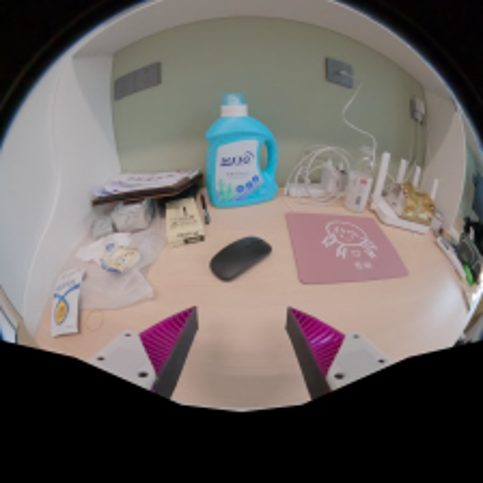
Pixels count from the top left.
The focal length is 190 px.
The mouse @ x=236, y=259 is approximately 4.7cm in width.
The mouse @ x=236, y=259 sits 29.8cm from the camera.
